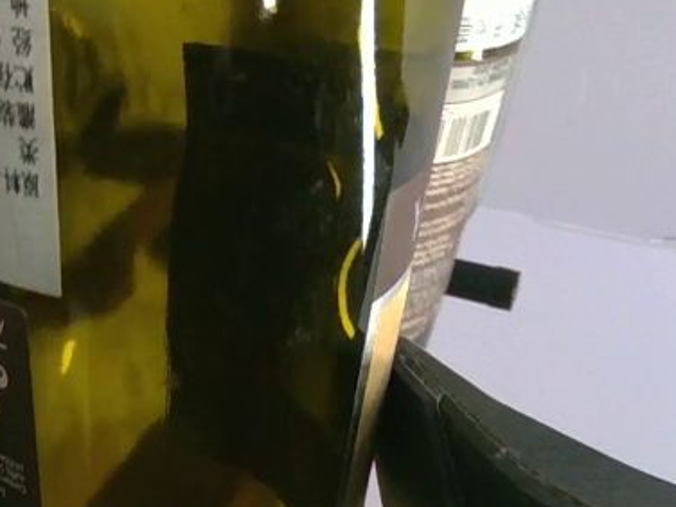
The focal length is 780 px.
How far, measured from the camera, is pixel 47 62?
72mm

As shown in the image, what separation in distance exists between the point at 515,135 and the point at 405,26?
0.734 m

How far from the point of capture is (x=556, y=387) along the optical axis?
0.849 metres

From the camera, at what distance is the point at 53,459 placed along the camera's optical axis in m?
0.092

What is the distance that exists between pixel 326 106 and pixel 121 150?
21 millimetres

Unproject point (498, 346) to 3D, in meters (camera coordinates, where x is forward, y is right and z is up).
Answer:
(0.875, 0.167, -0.099)

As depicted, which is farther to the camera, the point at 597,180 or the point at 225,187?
the point at 597,180

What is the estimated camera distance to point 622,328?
0.858 meters

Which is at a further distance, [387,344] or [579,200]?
[579,200]

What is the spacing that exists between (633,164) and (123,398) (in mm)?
755

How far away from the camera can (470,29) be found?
166mm

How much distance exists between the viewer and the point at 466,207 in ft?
0.671

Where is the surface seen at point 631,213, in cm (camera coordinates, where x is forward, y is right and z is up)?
(84.4, 29.0, 4.1)

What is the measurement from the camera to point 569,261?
35.11 inches

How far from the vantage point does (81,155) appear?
0.076 metres

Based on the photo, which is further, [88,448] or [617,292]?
[617,292]

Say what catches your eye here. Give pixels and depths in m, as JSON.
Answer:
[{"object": "green bottle", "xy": [187, 171], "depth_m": 0.079}]
